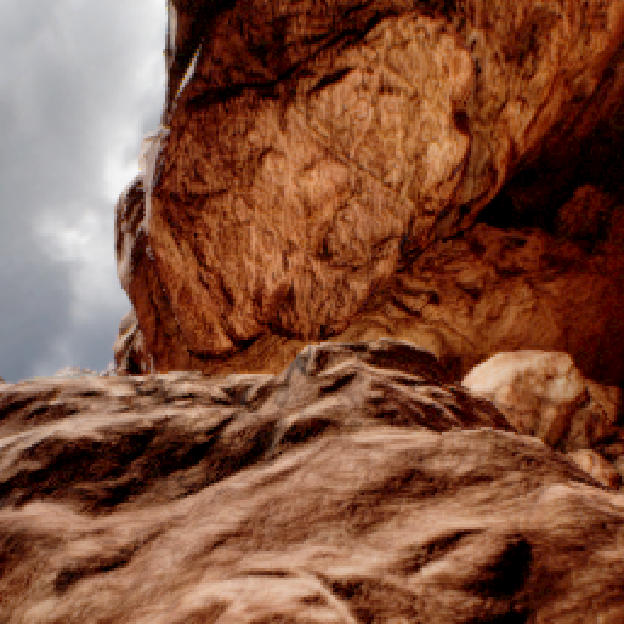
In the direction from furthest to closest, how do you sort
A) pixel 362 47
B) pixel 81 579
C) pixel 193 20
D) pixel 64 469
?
pixel 193 20
pixel 362 47
pixel 64 469
pixel 81 579

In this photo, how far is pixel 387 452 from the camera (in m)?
9.33

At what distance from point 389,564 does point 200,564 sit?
6.12 feet

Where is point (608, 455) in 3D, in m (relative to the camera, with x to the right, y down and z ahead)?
(10.26, 5.18, 27.52)

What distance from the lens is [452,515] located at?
7.72 metres

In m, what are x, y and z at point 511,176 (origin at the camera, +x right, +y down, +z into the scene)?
(7.99, -5.08, 34.72)

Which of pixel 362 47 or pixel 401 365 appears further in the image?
pixel 362 47

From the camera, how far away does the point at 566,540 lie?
7011 millimetres

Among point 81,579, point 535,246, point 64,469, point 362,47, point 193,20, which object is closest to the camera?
point 81,579

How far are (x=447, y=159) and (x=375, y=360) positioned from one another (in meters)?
16.4

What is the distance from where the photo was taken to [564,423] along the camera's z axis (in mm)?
27375

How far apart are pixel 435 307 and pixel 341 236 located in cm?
573

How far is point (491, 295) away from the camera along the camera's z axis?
35.9 meters

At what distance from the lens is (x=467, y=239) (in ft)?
124

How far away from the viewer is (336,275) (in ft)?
104

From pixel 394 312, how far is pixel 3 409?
2268 cm

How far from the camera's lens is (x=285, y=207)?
31.1 m

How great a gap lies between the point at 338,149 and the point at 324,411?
64.9 ft

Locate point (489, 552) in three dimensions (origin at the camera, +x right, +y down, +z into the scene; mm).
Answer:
(1577, 2159, 6762)

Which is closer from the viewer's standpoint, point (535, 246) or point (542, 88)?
point (542, 88)

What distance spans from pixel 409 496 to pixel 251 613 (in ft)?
8.93

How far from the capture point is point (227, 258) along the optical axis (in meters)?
31.7
